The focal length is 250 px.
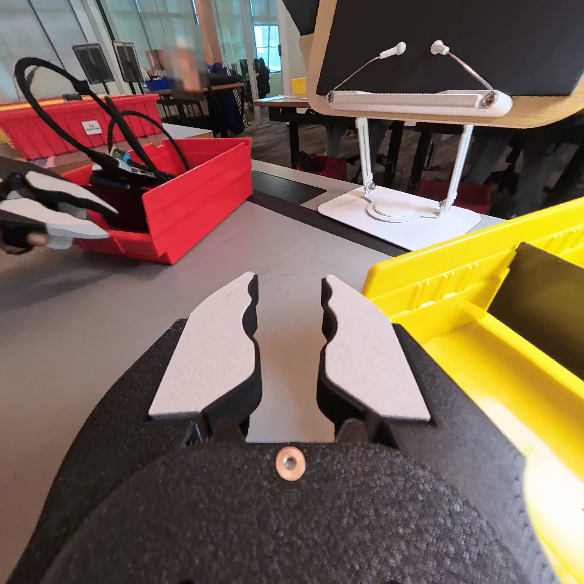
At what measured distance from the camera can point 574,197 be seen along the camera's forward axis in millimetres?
1862

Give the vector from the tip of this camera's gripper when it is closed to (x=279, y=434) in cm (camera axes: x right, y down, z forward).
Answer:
(-0.8, 11.3, 3.6)

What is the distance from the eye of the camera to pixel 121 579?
36 mm

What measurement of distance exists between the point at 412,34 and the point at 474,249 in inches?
10.69

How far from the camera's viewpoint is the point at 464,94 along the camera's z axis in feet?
0.778

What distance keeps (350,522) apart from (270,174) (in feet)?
2.213

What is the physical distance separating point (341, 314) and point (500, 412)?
0.174 m

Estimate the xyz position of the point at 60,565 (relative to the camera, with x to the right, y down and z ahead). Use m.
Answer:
(-0.036, 0.042, 0.038)

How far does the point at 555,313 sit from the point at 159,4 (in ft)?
26.633

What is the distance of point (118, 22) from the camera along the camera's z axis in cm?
483.9

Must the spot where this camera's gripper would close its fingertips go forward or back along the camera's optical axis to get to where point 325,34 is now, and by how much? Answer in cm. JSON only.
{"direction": "forward", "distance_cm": 19.7}

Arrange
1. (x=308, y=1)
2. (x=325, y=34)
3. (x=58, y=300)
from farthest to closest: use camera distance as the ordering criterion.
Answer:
(x=308, y=1), (x=325, y=34), (x=58, y=300)

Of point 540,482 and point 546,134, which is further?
point 546,134

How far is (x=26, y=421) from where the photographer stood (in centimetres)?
20.1

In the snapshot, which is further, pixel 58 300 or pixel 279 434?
pixel 58 300

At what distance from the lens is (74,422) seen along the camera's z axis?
19.7 cm

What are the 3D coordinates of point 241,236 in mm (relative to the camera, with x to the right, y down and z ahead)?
(-82, -90, 399)

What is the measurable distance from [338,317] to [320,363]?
0.025 m

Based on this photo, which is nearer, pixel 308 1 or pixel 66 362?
pixel 66 362

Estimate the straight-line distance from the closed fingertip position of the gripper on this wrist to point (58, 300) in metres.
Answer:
0.345

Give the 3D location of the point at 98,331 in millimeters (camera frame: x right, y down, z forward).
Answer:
(-213, 43, 269)

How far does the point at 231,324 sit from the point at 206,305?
1.8 centimetres

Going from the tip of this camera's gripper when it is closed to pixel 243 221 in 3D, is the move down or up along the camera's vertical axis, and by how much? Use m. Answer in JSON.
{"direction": "up", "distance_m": 0.119}

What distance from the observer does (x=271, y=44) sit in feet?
15.873

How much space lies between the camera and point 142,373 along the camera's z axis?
0.234ft

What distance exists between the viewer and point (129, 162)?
376mm

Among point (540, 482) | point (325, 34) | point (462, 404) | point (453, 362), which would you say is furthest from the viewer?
point (325, 34)
